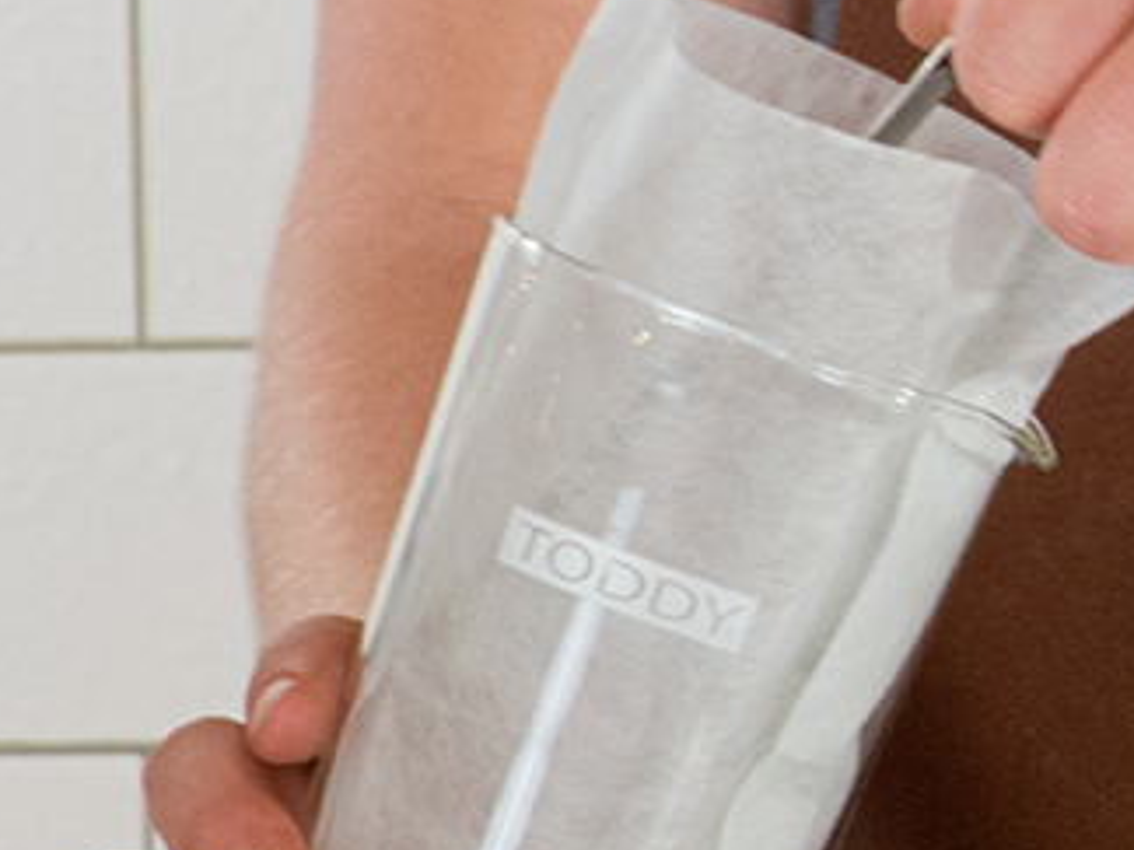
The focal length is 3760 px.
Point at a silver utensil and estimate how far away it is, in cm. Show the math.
Position in the image: (915, 99)
Opposite edges: (876, 141), (953, 43)
Size in pixels = sqrt((953 - 876)^2 + (141 - 43)^2) = 125 px
Physical size: about 2.3 cm
Distance from the camera = focal length * physical size / size in pixels = 3760 * 2.3 / 125 = 69.2 cm
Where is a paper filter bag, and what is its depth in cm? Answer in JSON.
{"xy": [768, 498], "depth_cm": 67.4}
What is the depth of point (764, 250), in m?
0.67
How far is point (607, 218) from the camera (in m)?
0.69
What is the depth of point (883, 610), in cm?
69.3
